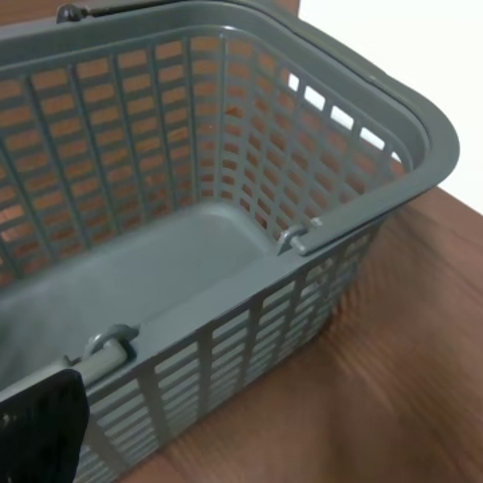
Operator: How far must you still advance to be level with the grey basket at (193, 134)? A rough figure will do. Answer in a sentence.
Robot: Projected onto the approach axis, the distance from the fingertips to the grey basket at (193, 134) comes to 42 centimetres.
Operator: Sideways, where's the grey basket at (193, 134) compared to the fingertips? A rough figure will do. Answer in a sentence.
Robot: The off-center distance of the grey basket at (193, 134) from the gripper centerline is 11 centimetres to the left.
